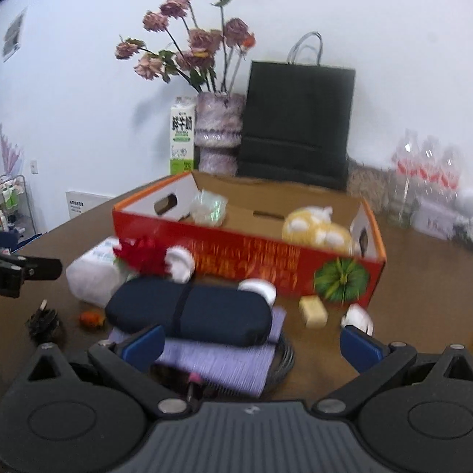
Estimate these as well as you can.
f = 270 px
* **the red cardboard box at x=253, y=262 camera distance:** 11.2 in
* **farther object (the yellow-white plush toy at x=316, y=228 | the white tissue pack at x=94, y=269):** The yellow-white plush toy
